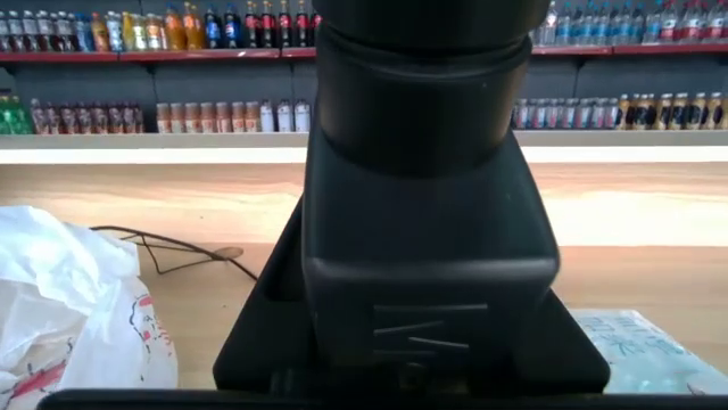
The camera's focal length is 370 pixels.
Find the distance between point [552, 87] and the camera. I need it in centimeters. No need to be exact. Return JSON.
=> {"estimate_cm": 174}
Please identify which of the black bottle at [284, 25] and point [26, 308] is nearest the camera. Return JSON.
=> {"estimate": "point [26, 308]"}
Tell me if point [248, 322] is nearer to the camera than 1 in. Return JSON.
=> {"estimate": false}
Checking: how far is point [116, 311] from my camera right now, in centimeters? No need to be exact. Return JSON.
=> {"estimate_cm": 27}
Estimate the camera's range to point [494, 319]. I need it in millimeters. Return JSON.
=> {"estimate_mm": 60}
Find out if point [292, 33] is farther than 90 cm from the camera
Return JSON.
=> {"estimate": true}
